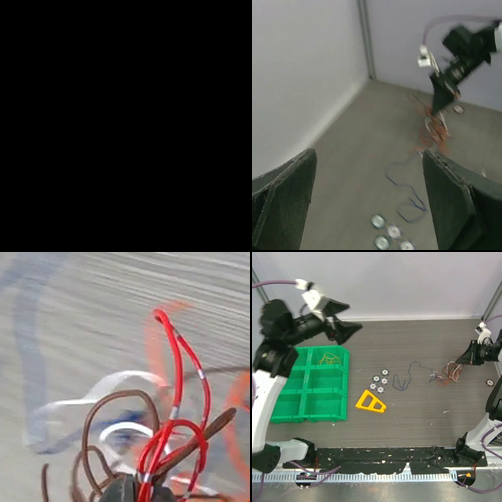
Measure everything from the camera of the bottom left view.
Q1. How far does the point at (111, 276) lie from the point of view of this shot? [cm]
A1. Approximately 30.4 cm

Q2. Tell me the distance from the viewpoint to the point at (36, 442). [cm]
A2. Approximately 33.8 cm

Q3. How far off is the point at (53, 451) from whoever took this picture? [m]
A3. Approximately 0.330 m

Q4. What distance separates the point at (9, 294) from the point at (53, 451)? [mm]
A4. Approximately 106 mm

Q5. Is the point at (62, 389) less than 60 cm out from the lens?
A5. Yep

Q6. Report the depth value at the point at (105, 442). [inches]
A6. Approximately 12.1 in

